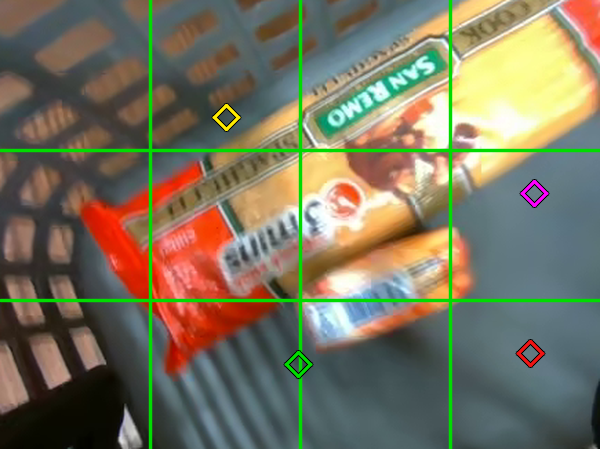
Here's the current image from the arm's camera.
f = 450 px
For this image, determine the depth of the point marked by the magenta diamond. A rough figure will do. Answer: 22 cm
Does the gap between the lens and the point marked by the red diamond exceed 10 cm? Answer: yes
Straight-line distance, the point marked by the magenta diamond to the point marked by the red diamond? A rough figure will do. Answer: 8 cm
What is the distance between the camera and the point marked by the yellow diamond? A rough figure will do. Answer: 25 cm
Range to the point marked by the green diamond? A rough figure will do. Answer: 23 cm
